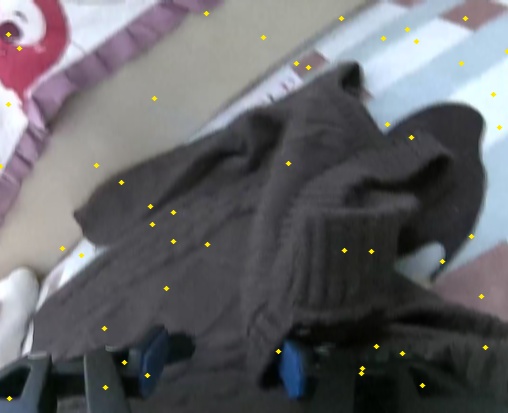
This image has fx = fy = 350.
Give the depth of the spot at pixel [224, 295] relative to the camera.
about 230 millimeters

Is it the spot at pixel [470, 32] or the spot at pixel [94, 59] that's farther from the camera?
the spot at pixel [94, 59]

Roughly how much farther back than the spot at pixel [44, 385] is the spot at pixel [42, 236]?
about 580 millimeters

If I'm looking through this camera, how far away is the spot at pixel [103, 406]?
about 57 millimeters

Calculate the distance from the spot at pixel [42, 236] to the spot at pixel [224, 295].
about 591 millimeters

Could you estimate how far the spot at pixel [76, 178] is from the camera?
about 580 millimeters

